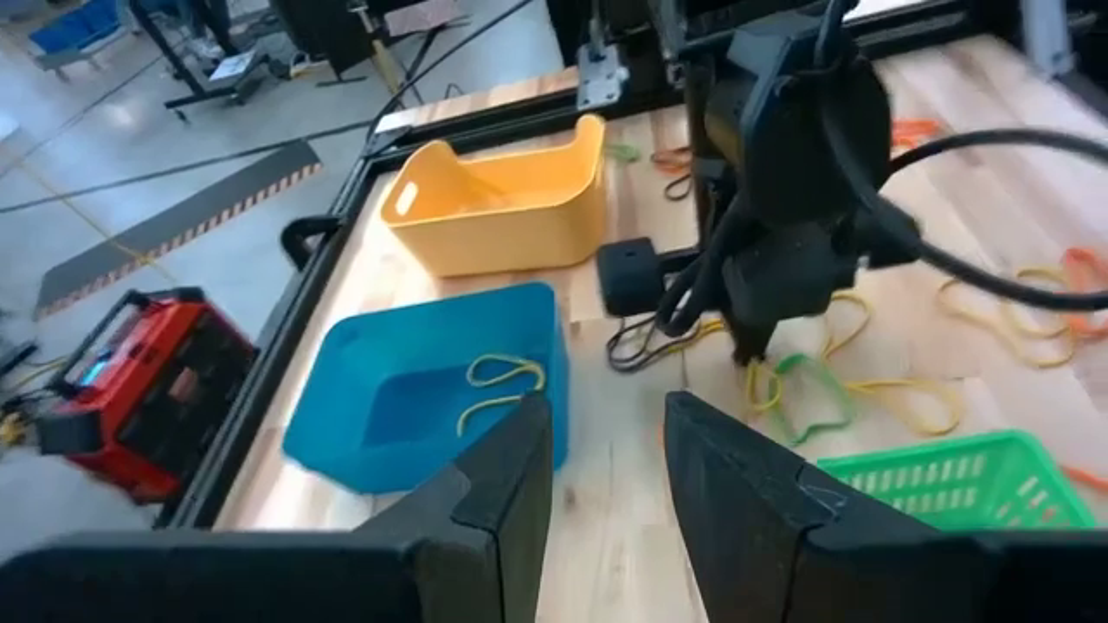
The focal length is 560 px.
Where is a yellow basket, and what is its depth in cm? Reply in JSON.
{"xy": [502, 213], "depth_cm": 45.8}
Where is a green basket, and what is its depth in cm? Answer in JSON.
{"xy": [982, 481], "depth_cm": 27.0}
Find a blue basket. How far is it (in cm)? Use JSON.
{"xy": [386, 397], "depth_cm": 46.0}
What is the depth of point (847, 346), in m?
0.380
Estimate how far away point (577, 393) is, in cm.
41.2
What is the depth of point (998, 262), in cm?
39.2
